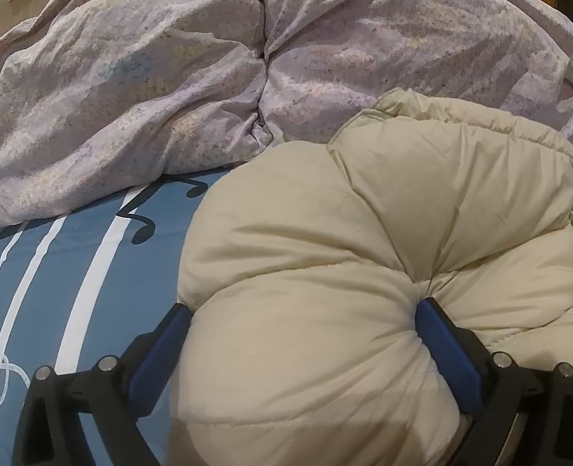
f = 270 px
Q: How far into the scene is the cream quilted puffer jacket at (393, 225), counting from the camera? Use a full sentence.
A: Looking through the camera, the cream quilted puffer jacket at (393, 225) is about 0.096m away.
Q: Tell me how far into the scene the crumpled lilac duvet at (150, 88) sits, measured from the camera. Use a full sentence.
A: Along the camera's viewing axis, the crumpled lilac duvet at (150, 88) is 0.236m out.
Q: Depth-wise, which is further back, the point at (110, 334) or the point at (455, 73)? Use a full sentence.
A: Between the point at (110, 334) and the point at (455, 73), the object deeper in the scene is the point at (455, 73).
